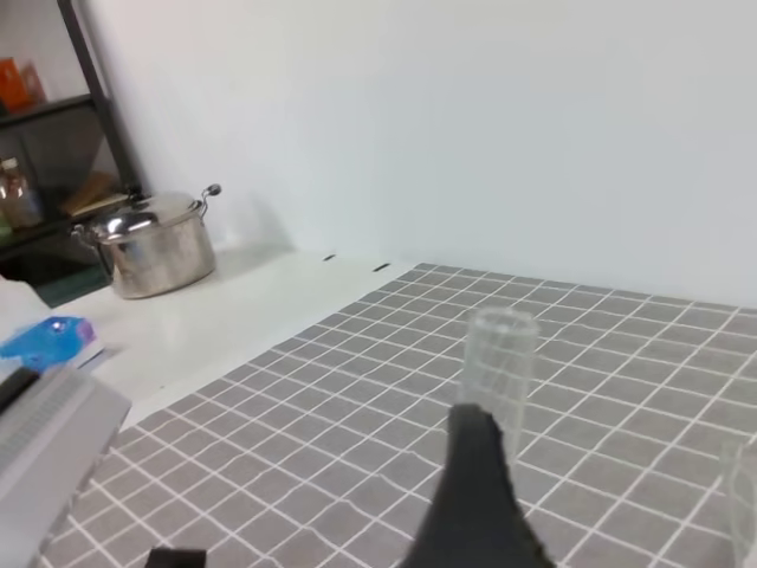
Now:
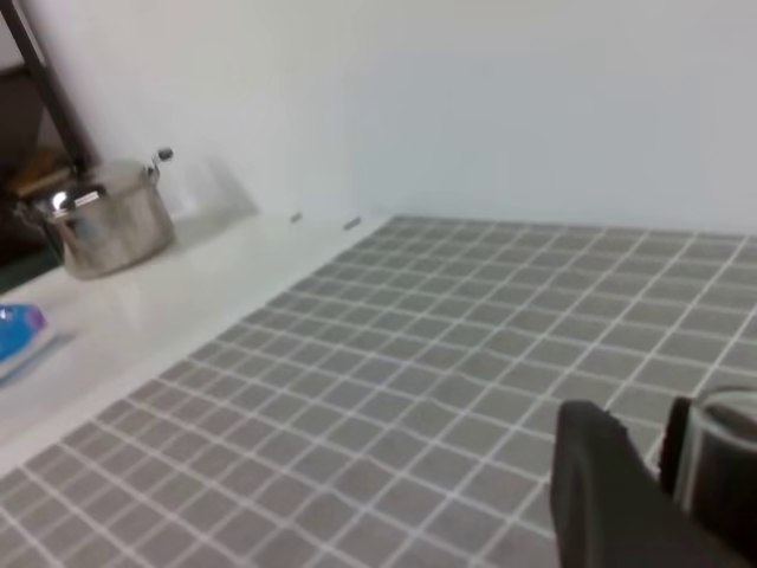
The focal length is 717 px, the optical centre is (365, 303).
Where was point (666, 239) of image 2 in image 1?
[667, 305]
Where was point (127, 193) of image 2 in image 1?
[176, 223]
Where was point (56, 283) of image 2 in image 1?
[103, 300]
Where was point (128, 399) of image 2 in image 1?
[168, 410]
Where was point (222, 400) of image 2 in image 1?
[252, 417]
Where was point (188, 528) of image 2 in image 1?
[218, 525]
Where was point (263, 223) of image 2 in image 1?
[298, 259]
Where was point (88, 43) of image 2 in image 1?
[151, 83]
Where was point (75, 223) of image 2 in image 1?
[126, 246]
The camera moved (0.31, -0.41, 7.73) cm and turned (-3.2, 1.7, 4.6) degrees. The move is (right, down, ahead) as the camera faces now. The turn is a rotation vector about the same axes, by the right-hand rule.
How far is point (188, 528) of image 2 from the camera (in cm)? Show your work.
In image 1: (218, 525)
Lens distortion: small
With the camera's turn undone = (218, 525) rotated by (3.2, -1.7, -4.6) degrees = (215, 495)
Disparity in y = 495 - 528 = -33 px
Pixels from centre = 495 - 303 = 192 px
Depth = (focal length * move down - pixels from centre * move ahead) / disparity = (717 * (-0.41) - 192 * 7.73) / (-33) = (-293.97 - 1484.16) / (-33) = -1778.13 / (-33) = 53.9 cm
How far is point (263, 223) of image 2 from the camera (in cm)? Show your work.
In image 1: (298, 259)
Lens distortion: small
With the camera's turn undone = (298, 259) rotated by (3.2, -1.7, -4.6) degrees = (271, 225)
Disparity in x = 271 - 263 = 8 px, too small to triangulate
Depth by eye ~ 119.1 cm
